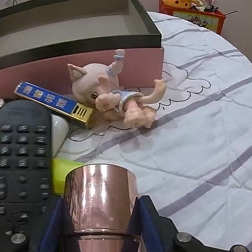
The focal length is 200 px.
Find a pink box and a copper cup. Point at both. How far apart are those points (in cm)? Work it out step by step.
Pink box: pixel (51, 72), depth ≈ 17.6 cm
Copper cup: pixel (102, 214), depth ≈ 9.3 cm
Offset across the image ≈ 11.6 cm
Depth offset = 17.6 - 9.3 = 8.3 cm
Straight-line distance = sqrt(offset across the image^2 + depth offset^2) = sqrt(11.6^2 + 8.3^2) = 14.3 cm
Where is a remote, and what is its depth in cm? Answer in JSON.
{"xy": [23, 162], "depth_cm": 12.9}
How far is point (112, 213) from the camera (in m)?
0.094
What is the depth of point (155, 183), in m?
0.136
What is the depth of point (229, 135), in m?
0.149
